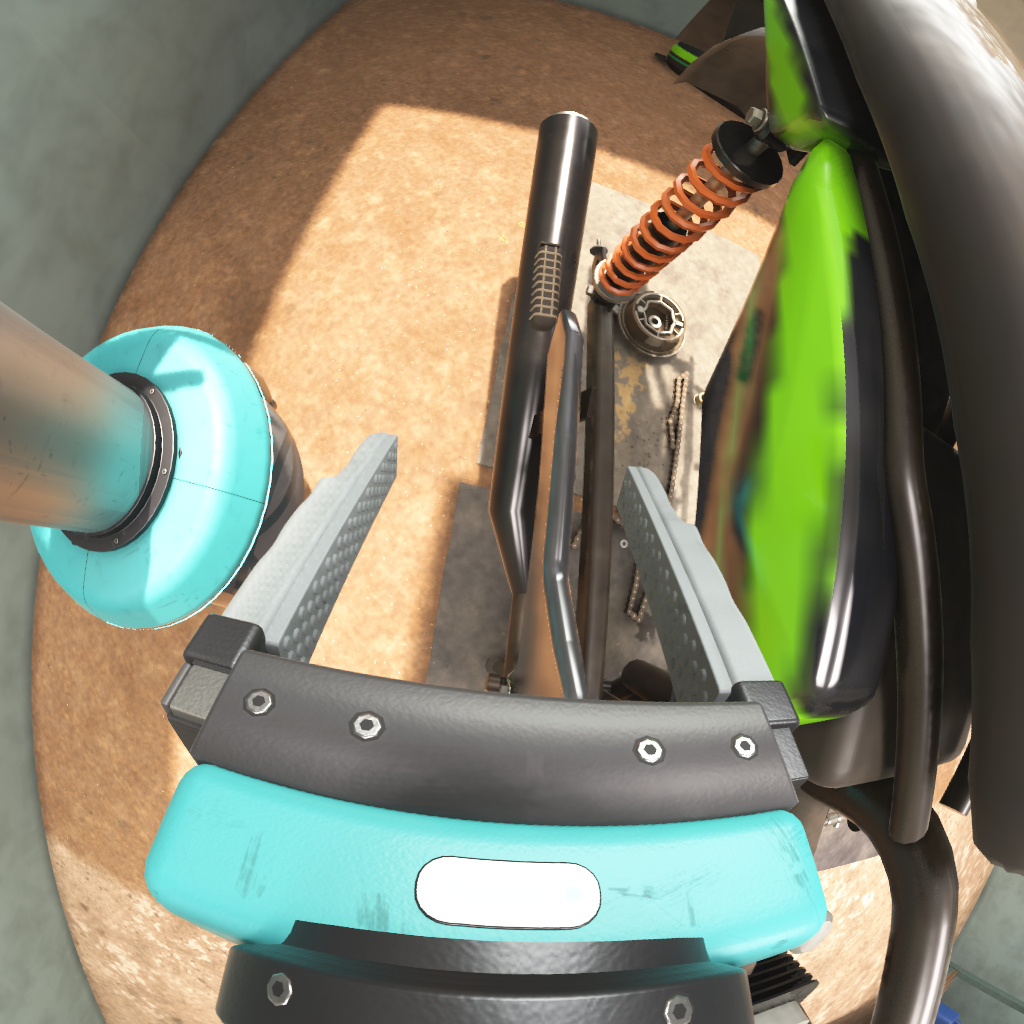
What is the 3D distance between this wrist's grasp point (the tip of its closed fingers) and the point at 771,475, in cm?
10.8

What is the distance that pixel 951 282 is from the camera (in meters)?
0.101

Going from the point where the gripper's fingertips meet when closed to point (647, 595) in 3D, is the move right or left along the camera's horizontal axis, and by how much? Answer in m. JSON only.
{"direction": "right", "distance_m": 0.038}

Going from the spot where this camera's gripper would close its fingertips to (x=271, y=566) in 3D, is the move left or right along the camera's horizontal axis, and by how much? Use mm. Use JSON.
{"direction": "left", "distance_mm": 50}

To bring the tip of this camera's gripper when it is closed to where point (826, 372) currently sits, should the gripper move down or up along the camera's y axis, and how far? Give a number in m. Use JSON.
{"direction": "up", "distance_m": 0.041}

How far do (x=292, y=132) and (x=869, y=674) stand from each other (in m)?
1.445

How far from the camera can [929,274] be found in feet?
0.373

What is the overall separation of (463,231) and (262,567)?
3.311 ft

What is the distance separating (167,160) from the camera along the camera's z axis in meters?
0.689

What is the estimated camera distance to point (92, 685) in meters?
0.660

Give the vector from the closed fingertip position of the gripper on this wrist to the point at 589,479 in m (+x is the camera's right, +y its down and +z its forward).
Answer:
(0.085, -0.021, 0.344)

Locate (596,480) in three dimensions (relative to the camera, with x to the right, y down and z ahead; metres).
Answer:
(0.089, -0.033, 0.497)

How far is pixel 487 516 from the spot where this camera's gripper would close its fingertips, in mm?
665

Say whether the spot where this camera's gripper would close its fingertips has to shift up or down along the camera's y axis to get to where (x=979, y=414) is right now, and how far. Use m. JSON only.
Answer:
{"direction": "up", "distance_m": 0.017}

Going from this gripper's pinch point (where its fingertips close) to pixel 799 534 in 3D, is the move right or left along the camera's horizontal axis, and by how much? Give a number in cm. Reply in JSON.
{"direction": "right", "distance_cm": 11.2}

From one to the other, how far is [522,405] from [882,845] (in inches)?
22.18

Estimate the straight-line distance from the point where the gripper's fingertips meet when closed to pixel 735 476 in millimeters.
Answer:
104

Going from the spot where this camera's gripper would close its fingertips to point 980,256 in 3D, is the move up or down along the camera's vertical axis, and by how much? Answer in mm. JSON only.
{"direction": "up", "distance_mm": 71}

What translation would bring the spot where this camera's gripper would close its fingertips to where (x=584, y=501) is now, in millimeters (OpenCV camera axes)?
(81, 3, 353)

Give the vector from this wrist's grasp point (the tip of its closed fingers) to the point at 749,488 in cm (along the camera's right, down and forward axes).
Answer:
(10.2, 0.5, 1.8)
